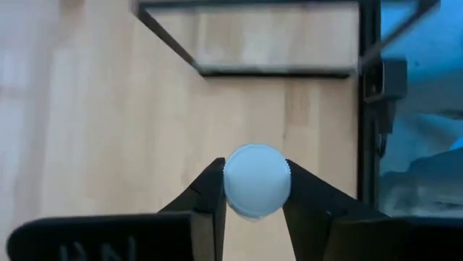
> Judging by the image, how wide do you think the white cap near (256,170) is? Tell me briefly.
Around 25 millimeters across.
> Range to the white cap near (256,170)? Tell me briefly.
Maybe 89 millimeters.
